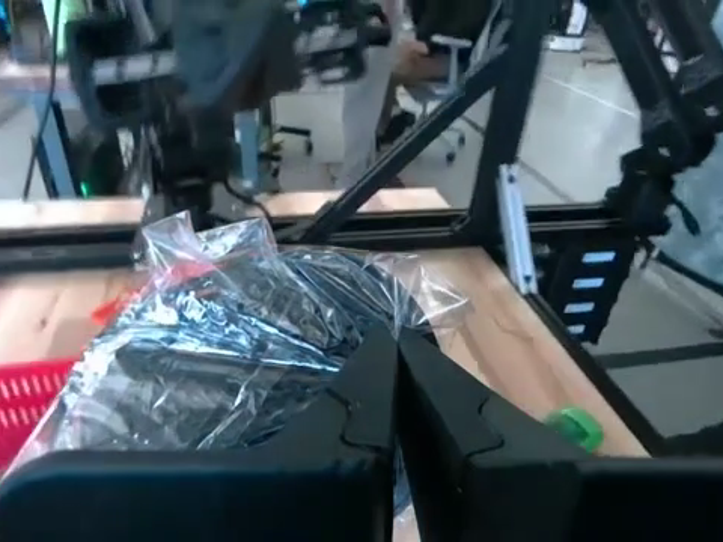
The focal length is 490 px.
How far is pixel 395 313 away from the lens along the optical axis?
11.9 centimetres

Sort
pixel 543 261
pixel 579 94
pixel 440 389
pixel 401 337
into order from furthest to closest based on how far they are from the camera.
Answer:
pixel 579 94, pixel 543 261, pixel 401 337, pixel 440 389

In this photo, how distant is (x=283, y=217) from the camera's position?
0.601m

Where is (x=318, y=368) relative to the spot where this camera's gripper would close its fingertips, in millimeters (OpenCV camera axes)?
(-17, 2, 3)

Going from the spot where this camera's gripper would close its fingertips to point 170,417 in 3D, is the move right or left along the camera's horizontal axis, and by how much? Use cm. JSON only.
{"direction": "left", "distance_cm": 5.0}

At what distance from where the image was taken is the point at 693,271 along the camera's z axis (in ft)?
7.003

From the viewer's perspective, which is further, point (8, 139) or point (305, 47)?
point (8, 139)

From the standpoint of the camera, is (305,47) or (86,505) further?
(305,47)

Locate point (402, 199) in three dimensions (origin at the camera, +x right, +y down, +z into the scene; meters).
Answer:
(0.057, -0.100, 0.688)

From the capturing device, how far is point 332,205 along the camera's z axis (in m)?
0.551

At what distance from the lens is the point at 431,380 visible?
0.080m

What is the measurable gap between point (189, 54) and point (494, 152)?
1.304 ft

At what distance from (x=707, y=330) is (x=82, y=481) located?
231.2 centimetres

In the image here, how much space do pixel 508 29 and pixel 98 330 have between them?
505 mm

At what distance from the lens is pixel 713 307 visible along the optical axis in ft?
6.585

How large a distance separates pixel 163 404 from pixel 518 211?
0.527 m

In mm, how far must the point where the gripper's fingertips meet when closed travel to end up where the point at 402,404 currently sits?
22

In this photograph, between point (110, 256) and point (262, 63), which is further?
point (110, 256)

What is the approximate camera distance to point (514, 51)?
517mm

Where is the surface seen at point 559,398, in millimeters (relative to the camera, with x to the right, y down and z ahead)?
(166, 107, 411)

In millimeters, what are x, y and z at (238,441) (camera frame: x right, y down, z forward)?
(-27, 37, 105)

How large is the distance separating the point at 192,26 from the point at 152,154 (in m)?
0.229

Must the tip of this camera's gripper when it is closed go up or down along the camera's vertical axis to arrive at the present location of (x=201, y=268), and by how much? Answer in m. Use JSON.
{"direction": "up", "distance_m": 0.021}

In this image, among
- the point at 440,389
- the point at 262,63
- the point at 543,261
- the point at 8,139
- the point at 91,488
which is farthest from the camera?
the point at 8,139

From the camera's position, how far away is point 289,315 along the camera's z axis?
121 millimetres

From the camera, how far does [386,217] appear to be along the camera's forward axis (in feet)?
2.009

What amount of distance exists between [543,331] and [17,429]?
452mm
